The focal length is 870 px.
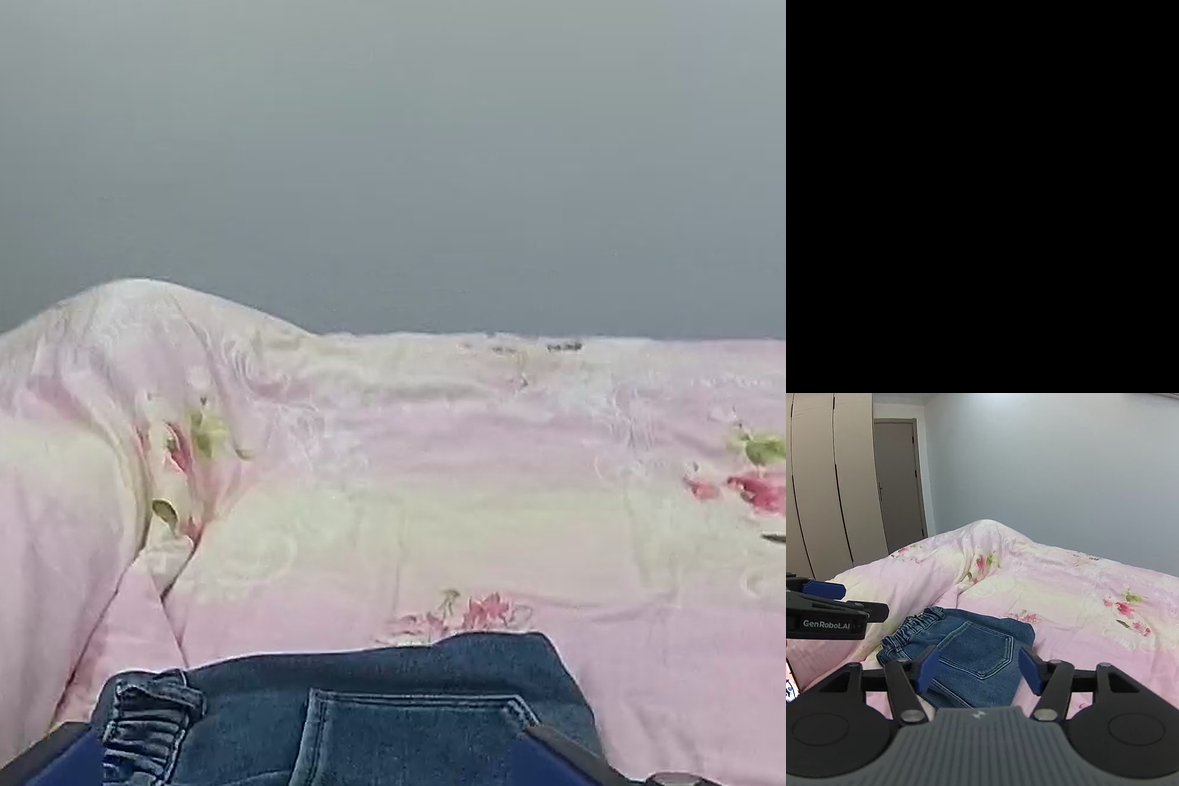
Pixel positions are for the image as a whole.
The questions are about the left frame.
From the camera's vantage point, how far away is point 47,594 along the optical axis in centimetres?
55.5

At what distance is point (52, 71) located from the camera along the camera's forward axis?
2106 millimetres

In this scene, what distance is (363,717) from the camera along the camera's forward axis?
448 millimetres

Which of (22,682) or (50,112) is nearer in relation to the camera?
(22,682)

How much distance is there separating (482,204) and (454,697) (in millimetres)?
1669

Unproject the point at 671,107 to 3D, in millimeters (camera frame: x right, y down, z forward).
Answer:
(640, -666, 1834)

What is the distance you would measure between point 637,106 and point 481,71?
0.361 metres

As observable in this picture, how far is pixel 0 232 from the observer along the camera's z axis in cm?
233.9

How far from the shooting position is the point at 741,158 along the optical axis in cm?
184.7

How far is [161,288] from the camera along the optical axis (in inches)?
40.69

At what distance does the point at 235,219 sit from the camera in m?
2.143

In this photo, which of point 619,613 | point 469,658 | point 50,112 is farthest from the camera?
point 50,112

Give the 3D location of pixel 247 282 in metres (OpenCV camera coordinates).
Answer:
(-0.372, -0.292, 2.203)

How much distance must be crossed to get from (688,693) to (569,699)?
104 mm

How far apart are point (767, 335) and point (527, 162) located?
2.351 ft

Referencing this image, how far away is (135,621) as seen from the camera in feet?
1.970

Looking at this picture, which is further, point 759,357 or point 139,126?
point 139,126
